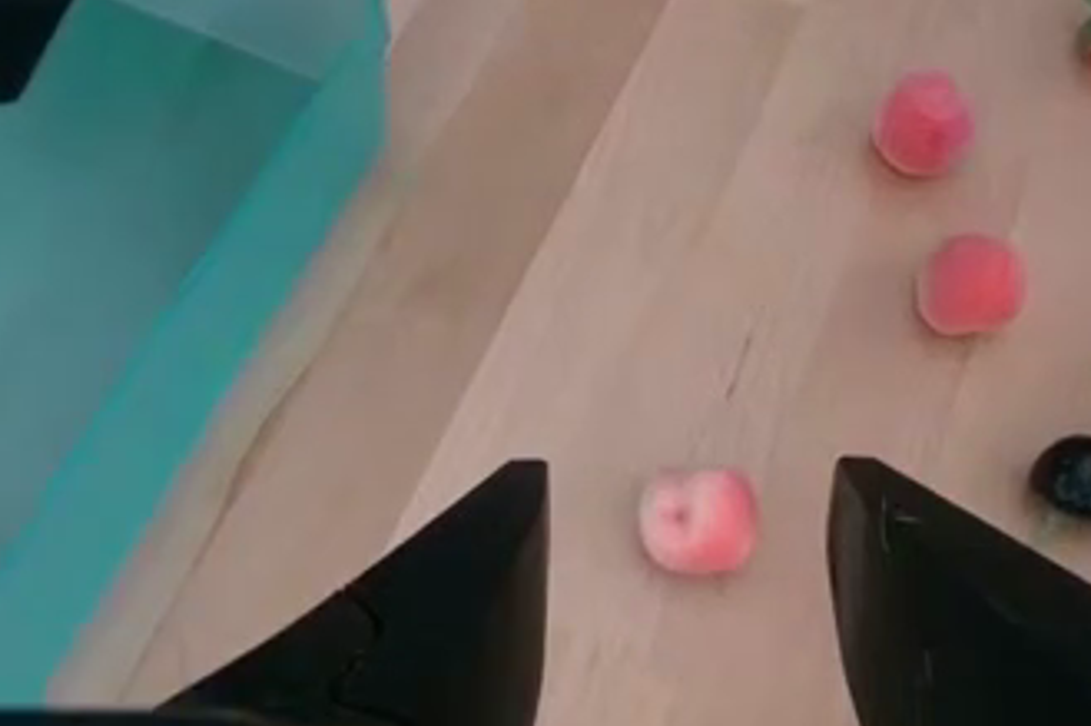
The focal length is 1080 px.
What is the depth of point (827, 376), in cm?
33.8
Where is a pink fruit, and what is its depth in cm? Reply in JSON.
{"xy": [698, 522], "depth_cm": 29.4}
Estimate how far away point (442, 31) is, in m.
0.385
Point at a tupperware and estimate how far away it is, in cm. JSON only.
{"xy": [14, 353], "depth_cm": 33.1}
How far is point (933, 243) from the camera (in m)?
0.357
